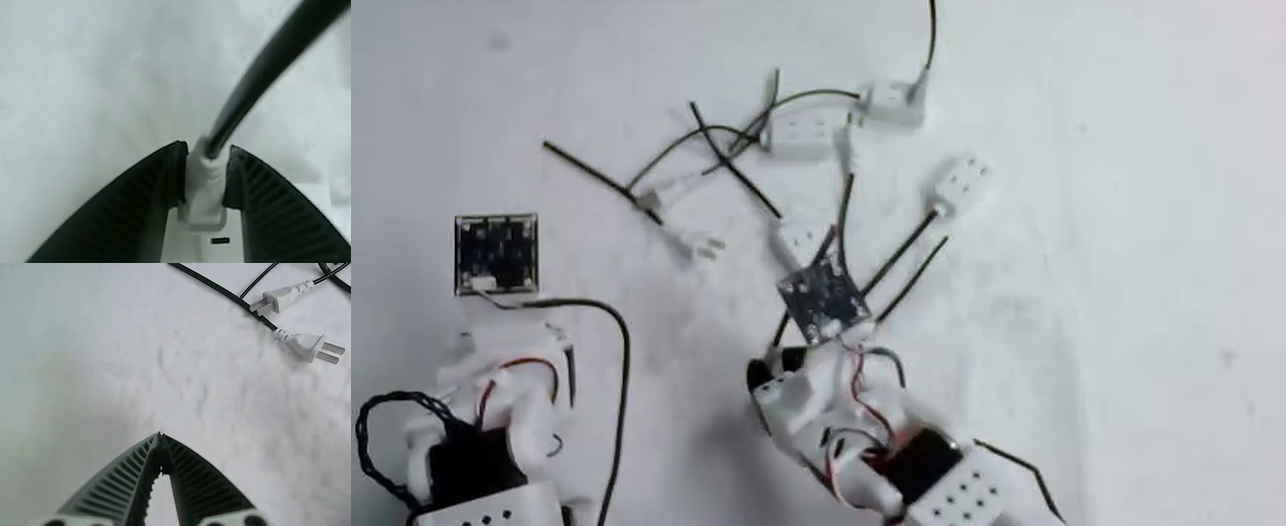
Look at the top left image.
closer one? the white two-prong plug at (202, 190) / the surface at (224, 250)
The white two-prong plug at (202, 190).

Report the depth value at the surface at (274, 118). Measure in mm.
178 millimetres.

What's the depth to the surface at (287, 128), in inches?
7 inches.

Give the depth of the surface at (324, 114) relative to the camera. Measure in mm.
172 millimetres.

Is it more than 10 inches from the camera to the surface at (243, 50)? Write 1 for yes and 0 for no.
0

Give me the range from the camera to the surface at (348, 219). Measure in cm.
16 centimetres.

